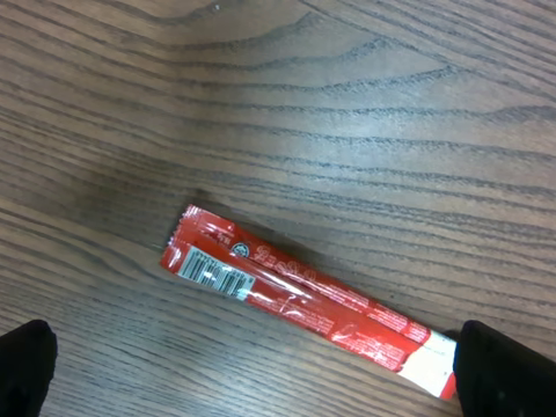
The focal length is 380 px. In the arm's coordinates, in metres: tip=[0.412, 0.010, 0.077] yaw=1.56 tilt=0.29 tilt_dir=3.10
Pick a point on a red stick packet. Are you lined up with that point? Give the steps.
Red stick packet: pixel (199, 260)
Spot straight below the gripper: (245, 258)
Offset right in the image ~ -0.021 m
Offset up in the image ~ -0.001 m
Image right, in the arm's axes = (cos(yaw), sin(yaw)) = (cos(1.56), sin(1.56)) = (0.011, 1.000)
Image up, in the arm's axes = (-sin(yaw), cos(yaw)) = (-1.000, 0.011)
Move = offset right * image right + offset up * image up = -0.021 * (0.011, 1.000) + (-0.001) * (-1.000, 0.011) = (0.001, -0.021) m
New position = tip + move = (0.412, 0.010) + (0.001, -0.021) = (0.413, -0.011) m
Distance to move = sqrt(0.001**2 + (-0.021)**2) = 0.021 m
Lined up (within 0.02 m)? 0.021 >= 0.02, so no
